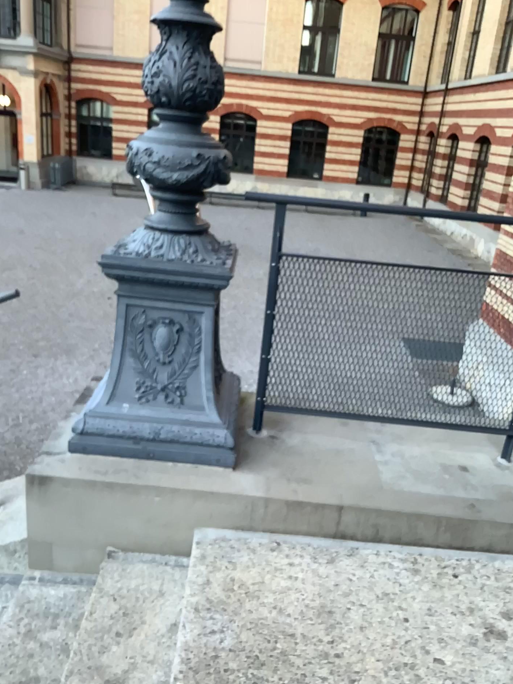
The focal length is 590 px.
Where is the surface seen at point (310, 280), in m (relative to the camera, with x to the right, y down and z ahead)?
(0.21, -0.24, 2.28)

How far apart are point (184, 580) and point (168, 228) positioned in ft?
4.16

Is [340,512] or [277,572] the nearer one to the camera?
[277,572]

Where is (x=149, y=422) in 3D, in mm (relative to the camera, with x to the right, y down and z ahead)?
(-405, 302, 2215)

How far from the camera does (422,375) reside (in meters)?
2.43

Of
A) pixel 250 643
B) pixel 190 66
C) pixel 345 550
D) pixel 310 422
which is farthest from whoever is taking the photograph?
pixel 310 422

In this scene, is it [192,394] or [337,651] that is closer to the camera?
[337,651]

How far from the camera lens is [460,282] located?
229 centimetres

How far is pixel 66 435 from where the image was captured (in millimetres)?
2313

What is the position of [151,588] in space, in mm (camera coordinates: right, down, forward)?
(-366, 861, 2058)

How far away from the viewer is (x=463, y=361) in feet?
7.89

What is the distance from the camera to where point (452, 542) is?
7.16ft

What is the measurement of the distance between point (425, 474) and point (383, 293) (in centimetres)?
75

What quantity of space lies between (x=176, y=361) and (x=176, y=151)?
2.49ft

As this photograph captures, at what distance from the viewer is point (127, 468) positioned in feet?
7.15

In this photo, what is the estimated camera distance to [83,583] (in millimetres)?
2226

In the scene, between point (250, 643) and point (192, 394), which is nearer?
point (250, 643)

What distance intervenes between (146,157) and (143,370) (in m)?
0.78

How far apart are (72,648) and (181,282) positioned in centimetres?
123

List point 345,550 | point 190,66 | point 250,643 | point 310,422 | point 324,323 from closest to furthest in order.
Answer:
1. point 250,643
2. point 190,66
3. point 345,550
4. point 324,323
5. point 310,422

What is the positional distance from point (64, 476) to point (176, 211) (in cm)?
104

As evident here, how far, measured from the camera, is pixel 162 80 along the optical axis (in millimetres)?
1975

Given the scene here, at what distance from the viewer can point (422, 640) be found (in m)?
1.80
